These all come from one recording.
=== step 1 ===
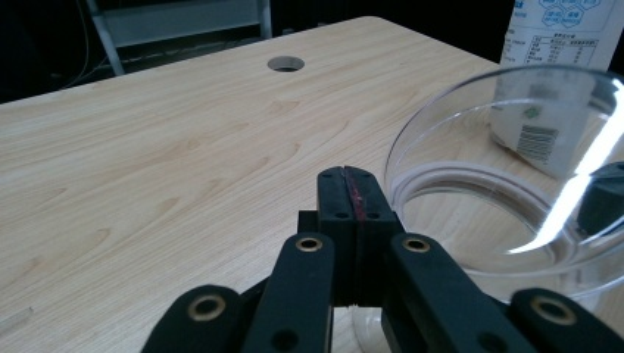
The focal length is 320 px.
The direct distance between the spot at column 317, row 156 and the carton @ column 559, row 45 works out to 20 centimeters.
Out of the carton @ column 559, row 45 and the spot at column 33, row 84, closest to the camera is the carton @ column 559, row 45.
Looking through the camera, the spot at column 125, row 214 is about 24 centimeters away.
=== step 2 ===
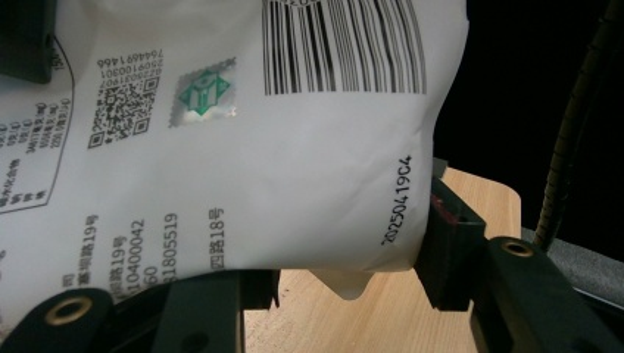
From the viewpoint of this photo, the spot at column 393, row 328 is 21 centimeters away.
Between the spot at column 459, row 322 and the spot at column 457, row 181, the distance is 19 centimeters.
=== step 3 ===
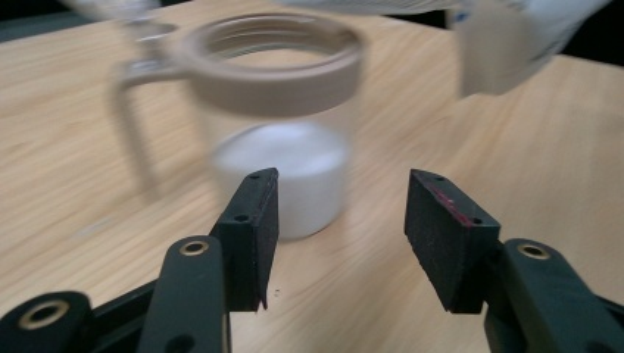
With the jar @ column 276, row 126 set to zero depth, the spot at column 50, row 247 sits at 4 centimeters.
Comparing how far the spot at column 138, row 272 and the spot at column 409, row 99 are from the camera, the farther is the spot at column 409, row 99.
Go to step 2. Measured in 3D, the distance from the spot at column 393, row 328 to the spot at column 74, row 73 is 21 centimeters.
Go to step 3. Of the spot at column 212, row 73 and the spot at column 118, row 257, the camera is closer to the spot at column 212, row 73.
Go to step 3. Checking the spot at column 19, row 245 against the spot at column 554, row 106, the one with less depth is the spot at column 19, row 245.
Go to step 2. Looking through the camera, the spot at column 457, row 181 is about 37 centimeters away.
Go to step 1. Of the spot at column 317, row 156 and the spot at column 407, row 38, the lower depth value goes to the spot at column 317, row 156.
